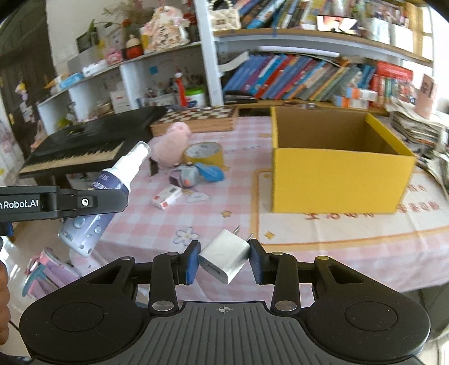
The yellow cardboard box seen at (336, 161) would fall on which page of a book spread, left or right, if the image is printed as-is?
a: right
b: left
a

After the wrist spins the camera 360 degrees about its viewing axis, where does the yellow cardboard box seen at (336, 161) appear, right or left?
a: left
b: right
b

